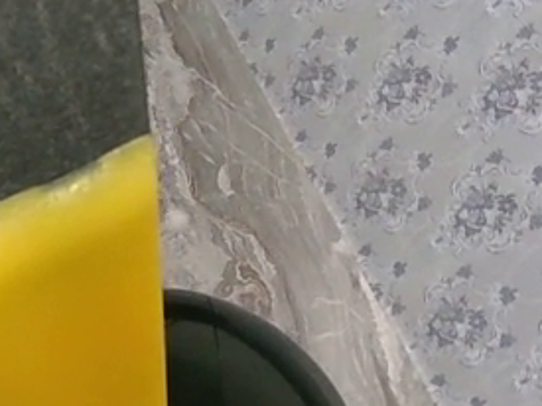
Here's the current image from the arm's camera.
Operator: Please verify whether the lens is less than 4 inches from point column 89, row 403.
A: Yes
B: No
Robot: A
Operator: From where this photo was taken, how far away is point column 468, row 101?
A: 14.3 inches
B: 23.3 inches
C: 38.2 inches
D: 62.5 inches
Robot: B
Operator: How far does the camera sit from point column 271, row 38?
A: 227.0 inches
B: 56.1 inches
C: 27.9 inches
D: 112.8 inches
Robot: C
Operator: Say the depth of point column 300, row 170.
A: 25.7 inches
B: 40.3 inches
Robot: A
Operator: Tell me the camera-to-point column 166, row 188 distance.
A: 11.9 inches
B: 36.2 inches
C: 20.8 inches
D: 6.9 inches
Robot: C
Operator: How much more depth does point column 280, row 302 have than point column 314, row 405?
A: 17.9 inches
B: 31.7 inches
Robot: A
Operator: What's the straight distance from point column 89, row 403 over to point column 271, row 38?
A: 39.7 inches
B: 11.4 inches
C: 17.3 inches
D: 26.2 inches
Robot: D
